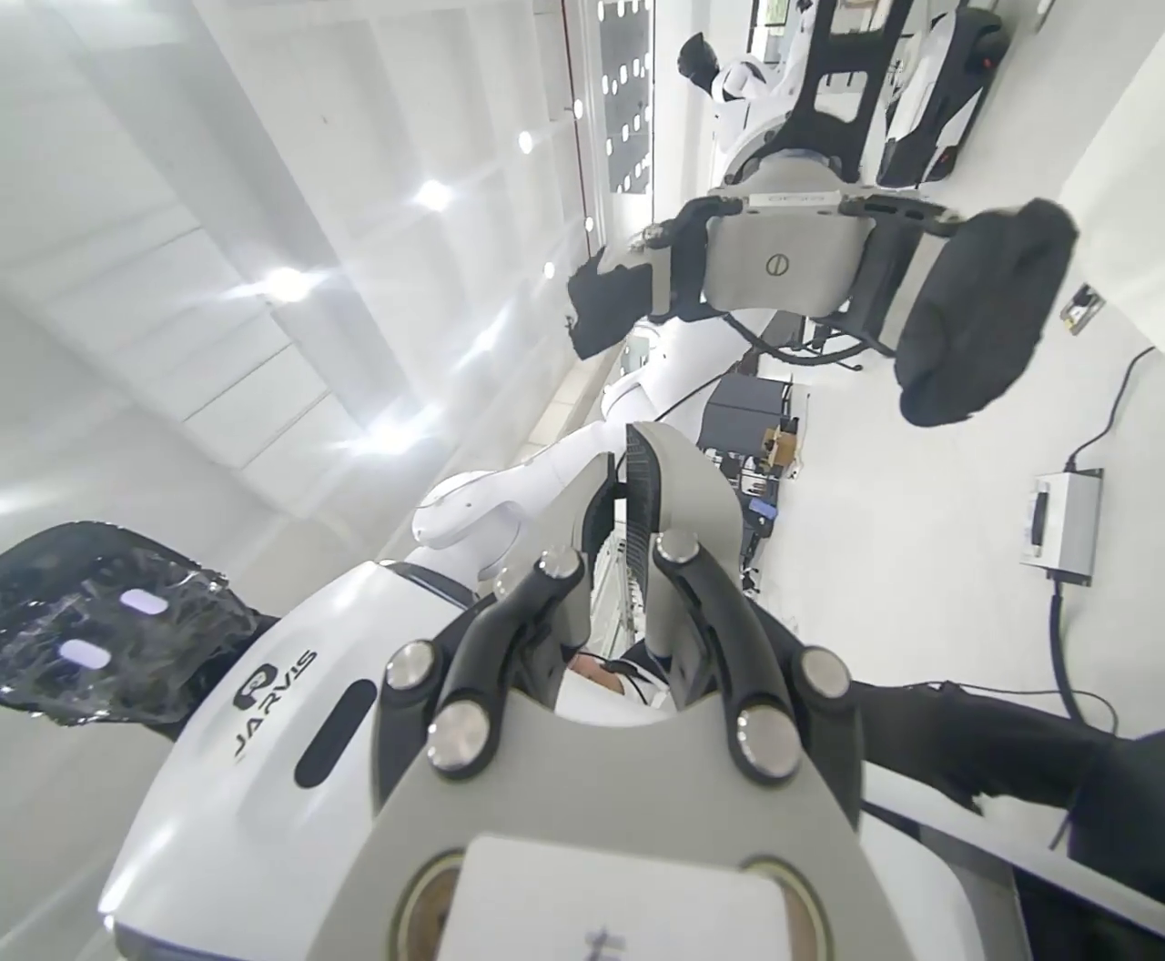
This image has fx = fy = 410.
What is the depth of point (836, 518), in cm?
270.5
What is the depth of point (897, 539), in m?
1.880
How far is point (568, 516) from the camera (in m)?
0.100
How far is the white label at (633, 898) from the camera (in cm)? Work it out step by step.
Real size ≈ 3.6 cm
Edge pixels: (454, 898), (783, 898)
Apparent size = 783 - 454 = 329 px
Distance from the camera = focal length · real size / apparent size = 410 · 3.6 / 329 = 4.5 cm
